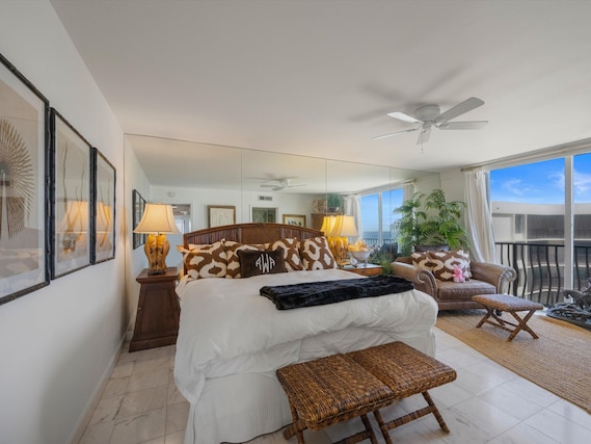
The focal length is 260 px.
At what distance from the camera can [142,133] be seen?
9.98ft

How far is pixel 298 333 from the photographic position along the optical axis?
1.55 meters

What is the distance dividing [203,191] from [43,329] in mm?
2542

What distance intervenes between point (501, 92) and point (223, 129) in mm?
2645

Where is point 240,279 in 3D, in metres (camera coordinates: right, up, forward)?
(-0.54, -0.56, 2.53)

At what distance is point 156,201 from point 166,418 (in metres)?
2.59

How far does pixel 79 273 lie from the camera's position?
5.41 feet

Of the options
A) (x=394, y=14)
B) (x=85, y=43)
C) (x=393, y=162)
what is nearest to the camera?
(x=394, y=14)

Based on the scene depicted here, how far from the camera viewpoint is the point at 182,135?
122 inches

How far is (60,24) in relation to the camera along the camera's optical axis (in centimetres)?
142

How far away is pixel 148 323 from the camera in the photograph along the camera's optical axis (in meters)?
2.70

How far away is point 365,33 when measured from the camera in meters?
1.48

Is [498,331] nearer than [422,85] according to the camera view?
No

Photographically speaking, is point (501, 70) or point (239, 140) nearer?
point (501, 70)

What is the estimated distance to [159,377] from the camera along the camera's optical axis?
2.18 metres

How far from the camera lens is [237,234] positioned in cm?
336

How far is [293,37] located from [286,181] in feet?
8.38

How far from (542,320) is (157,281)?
4.75m

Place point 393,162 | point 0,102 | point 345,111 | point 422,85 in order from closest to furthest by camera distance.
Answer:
point 0,102 < point 422,85 < point 345,111 < point 393,162

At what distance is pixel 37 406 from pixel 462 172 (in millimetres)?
5743

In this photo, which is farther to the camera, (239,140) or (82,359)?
(239,140)

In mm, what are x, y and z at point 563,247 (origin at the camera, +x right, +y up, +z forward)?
(4024, -388, 3714)

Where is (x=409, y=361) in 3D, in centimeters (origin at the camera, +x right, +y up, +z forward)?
(70, -84, 153)
